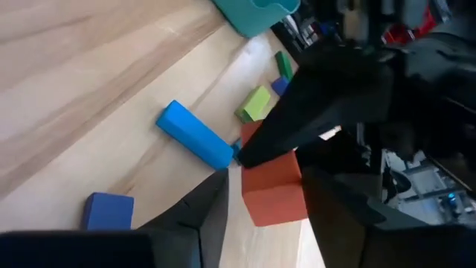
toward the green block at (248, 112), the camera-relative depth direction for the orange-red block at (271, 188): farther
Along the camera's depth axis, the blue block at (177, 122) relative to the orange-red block at (271, 188) is farther.
The blue block at (177, 122) is placed, relative to the orange-red block at (271, 188), to the left in this shot.
Vertical direction in the photo, the orange-red block at (271, 188) to the green block at (248, 112): up.
